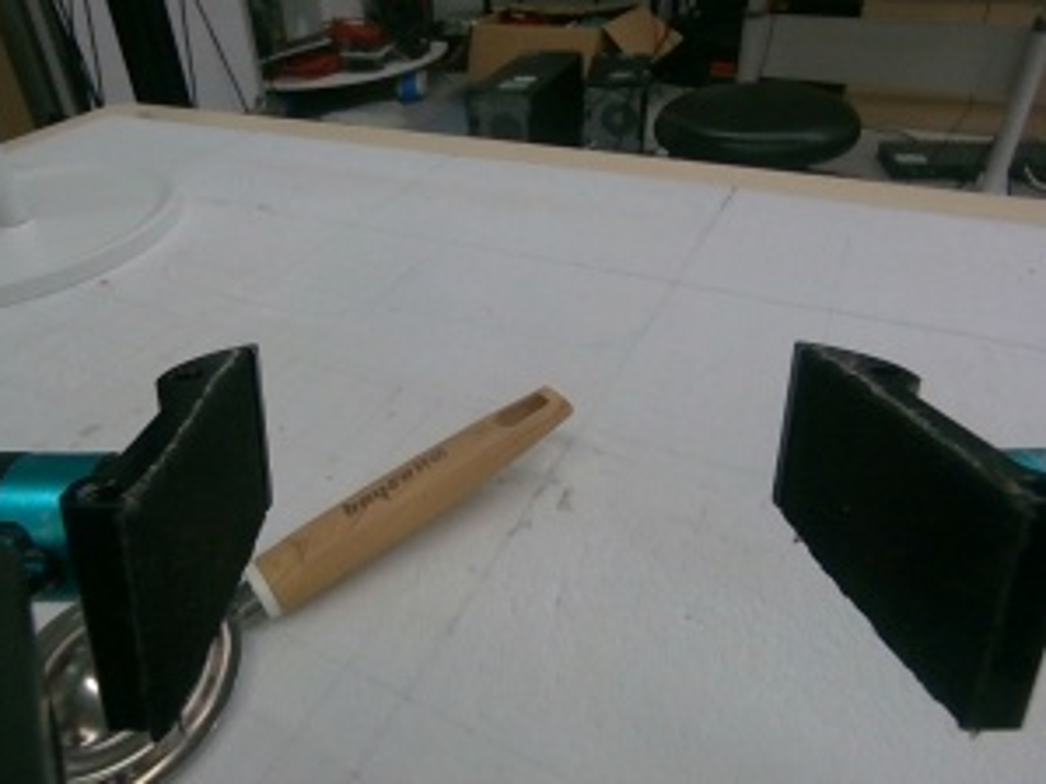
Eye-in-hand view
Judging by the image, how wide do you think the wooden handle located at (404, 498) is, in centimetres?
Best guess: 2.0 cm.
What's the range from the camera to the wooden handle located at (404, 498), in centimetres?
It's roughly 23.8 cm from the lens.
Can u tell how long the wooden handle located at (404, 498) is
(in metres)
Probably 0.118 m.
